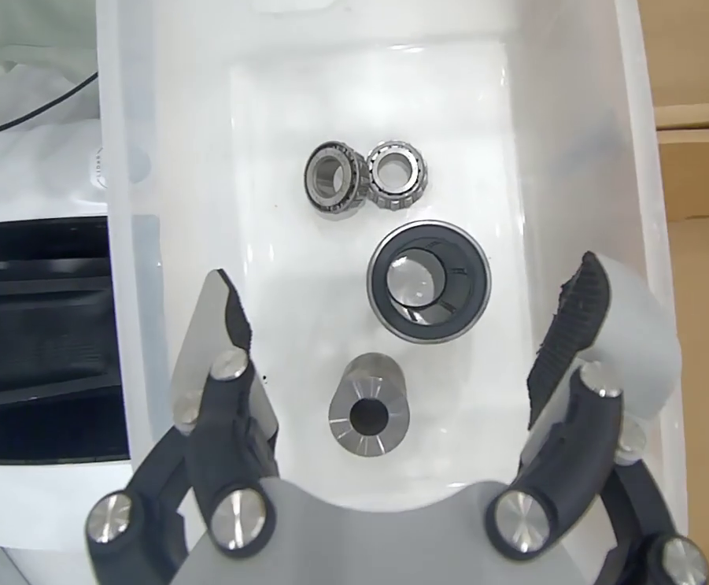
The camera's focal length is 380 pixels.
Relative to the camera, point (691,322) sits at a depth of 19.7 centimetres.
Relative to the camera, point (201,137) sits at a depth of 22.5 centimetres.
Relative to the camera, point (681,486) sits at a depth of 11.9 centimetres.
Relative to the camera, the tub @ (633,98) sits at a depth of 11.3 centimetres.
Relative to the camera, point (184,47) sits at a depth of 21.1 centimetres.
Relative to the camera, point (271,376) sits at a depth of 23.2 centimetres.
